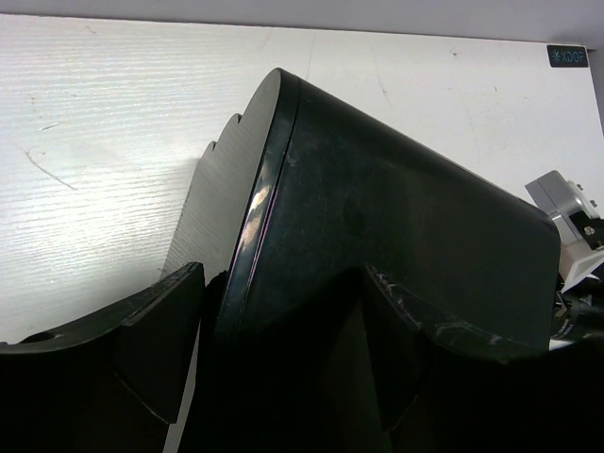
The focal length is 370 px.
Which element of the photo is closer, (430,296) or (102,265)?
(430,296)

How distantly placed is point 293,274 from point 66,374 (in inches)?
3.05

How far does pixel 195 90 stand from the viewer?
312mm

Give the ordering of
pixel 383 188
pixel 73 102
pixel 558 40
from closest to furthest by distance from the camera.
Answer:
pixel 383 188 → pixel 73 102 → pixel 558 40

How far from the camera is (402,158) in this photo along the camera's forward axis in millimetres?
153

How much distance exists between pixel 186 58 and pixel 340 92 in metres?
0.152

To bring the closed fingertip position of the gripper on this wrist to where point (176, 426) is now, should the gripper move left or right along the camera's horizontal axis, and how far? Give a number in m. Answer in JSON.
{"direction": "left", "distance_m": 0.034}

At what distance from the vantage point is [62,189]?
0.872 ft

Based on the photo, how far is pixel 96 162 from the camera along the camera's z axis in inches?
10.89

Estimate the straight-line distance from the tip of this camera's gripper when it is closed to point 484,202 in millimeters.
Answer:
102

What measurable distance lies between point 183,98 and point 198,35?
0.060m

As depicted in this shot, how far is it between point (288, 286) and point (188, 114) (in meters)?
0.232

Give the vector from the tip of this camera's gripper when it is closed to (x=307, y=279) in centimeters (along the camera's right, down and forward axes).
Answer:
(1.0, 0.1, -1.9)

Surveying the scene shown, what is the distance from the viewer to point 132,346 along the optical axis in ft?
0.281

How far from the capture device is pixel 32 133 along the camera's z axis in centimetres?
26.1

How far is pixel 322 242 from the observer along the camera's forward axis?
134 millimetres

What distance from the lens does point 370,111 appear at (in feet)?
1.276

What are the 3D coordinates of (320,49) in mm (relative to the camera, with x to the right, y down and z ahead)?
(26, -181, 369)

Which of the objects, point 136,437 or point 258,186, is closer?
point 136,437

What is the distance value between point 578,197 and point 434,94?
0.765 ft

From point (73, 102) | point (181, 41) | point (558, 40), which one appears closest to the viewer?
point (73, 102)

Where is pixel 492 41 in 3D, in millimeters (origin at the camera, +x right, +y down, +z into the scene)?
(260, -248, 483)

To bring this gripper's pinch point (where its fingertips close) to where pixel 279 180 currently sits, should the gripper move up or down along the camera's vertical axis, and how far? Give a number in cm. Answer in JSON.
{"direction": "up", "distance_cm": 3.4}

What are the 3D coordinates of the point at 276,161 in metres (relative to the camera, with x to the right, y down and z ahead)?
(-0.006, -0.024, 0.128)

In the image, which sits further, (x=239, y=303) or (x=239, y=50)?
(x=239, y=50)

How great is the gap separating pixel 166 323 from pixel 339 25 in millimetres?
365

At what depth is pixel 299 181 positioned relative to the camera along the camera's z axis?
13.1cm
